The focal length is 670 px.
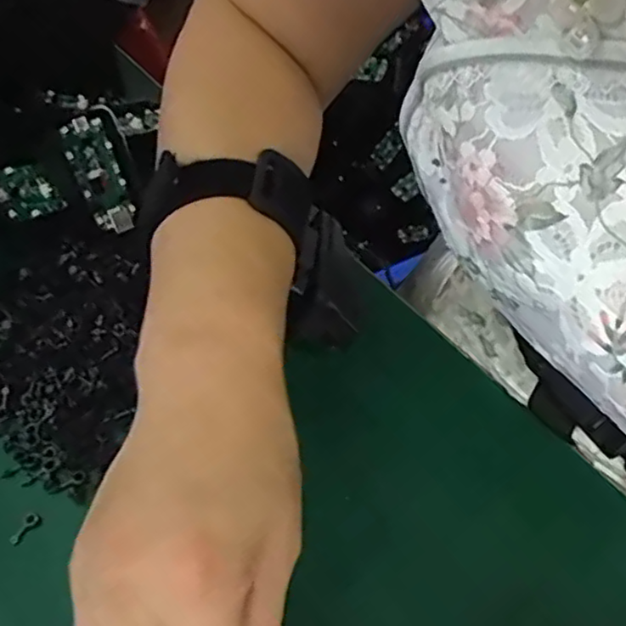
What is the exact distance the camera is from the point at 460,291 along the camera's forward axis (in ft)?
1.180

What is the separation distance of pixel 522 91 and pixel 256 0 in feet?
0.457

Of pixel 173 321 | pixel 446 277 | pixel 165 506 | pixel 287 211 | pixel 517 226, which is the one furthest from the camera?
pixel 446 277

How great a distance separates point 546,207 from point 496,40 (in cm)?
5.1

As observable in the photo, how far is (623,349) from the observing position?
0.622ft

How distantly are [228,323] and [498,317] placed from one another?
0.159 m

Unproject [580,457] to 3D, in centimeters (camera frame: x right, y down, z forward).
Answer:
(12.2, 6.6, 30.0)

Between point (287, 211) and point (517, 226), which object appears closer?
point (517, 226)

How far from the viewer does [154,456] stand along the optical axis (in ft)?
0.658

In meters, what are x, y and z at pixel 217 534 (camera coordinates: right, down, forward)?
(-0.026, 0.060, 0.178)

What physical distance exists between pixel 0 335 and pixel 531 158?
27.1 centimetres

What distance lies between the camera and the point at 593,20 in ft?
0.625

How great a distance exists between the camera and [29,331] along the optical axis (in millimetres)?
343

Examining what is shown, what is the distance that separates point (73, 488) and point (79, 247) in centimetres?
14.4

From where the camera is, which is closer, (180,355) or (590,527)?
(180,355)

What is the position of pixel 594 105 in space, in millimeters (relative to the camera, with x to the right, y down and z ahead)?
(82, -60, 199)

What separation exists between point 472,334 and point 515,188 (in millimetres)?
143

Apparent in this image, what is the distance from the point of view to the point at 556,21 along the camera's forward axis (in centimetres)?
19.9

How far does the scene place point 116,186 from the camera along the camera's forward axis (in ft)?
1.303

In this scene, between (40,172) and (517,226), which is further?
(40,172)

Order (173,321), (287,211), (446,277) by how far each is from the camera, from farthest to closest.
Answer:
1. (446,277)
2. (287,211)
3. (173,321)

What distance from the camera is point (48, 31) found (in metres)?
0.461

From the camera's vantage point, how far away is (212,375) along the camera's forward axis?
0.218m
